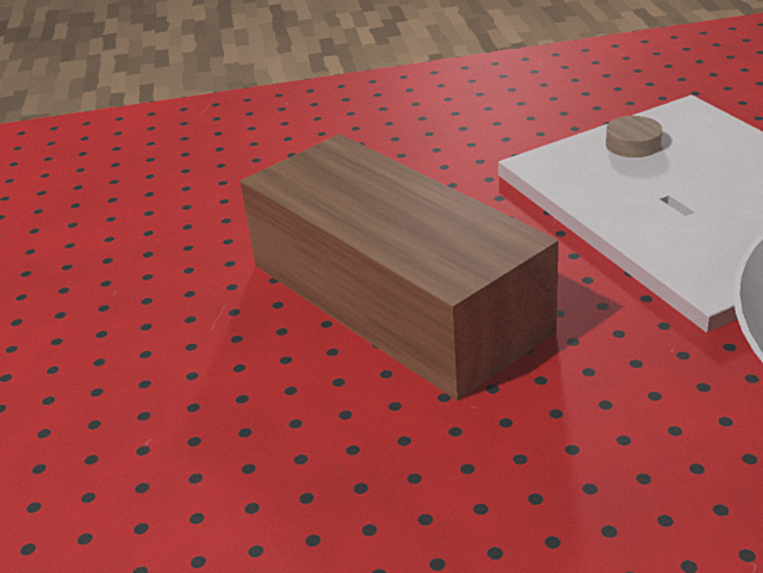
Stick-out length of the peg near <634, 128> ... 1.0 cm
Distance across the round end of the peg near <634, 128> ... 3.0 cm
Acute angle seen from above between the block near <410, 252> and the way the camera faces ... 38°
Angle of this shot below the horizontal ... 36°
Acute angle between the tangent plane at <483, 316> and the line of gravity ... 0°
